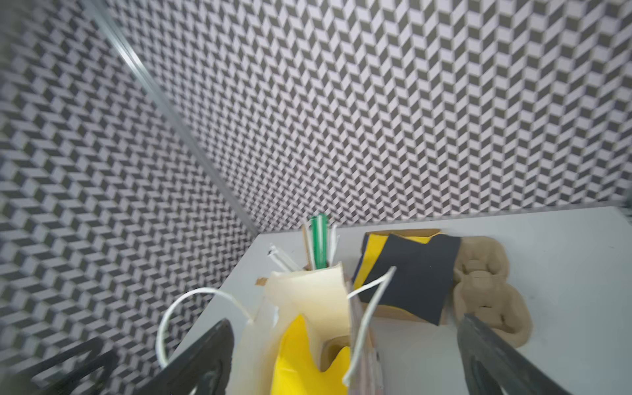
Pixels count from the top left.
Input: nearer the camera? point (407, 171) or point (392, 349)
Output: Point (392, 349)
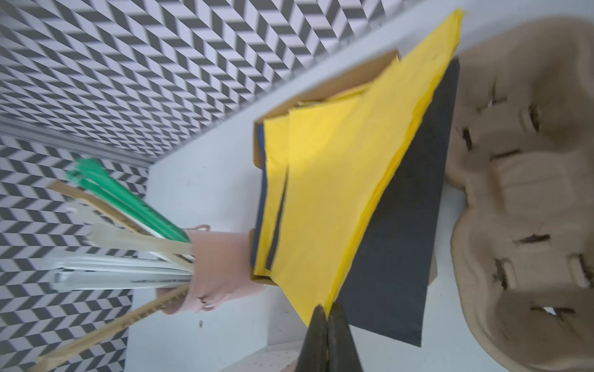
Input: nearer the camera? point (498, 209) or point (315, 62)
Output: Point (498, 209)
